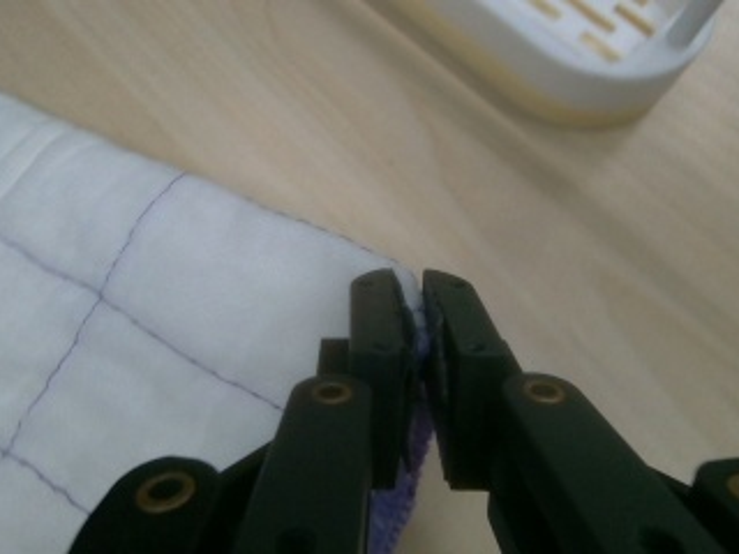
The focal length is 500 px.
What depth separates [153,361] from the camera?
5.00 inches

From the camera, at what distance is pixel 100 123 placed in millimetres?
165

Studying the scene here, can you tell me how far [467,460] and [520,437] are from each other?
1.6 centimetres

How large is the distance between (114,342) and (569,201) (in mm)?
140

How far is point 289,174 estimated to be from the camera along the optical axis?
161 millimetres

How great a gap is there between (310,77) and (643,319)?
13.2cm

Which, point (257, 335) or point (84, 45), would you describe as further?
point (84, 45)

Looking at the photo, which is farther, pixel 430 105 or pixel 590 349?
pixel 430 105

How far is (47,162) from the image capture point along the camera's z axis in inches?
6.13

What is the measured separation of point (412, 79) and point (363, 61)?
0.061 ft

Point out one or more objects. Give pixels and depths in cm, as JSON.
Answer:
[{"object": "cloth", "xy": [102, 335], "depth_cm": 13.1}]

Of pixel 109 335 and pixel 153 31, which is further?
pixel 153 31

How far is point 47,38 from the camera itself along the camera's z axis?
176 mm

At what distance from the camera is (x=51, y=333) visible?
13.3 cm

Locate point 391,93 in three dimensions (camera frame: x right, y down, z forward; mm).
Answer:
(7, -63, 171)

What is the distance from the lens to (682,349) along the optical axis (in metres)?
0.145

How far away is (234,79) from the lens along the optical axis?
0.564 feet

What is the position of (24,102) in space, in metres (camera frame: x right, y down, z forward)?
(-0.117, -0.059, 0.166)
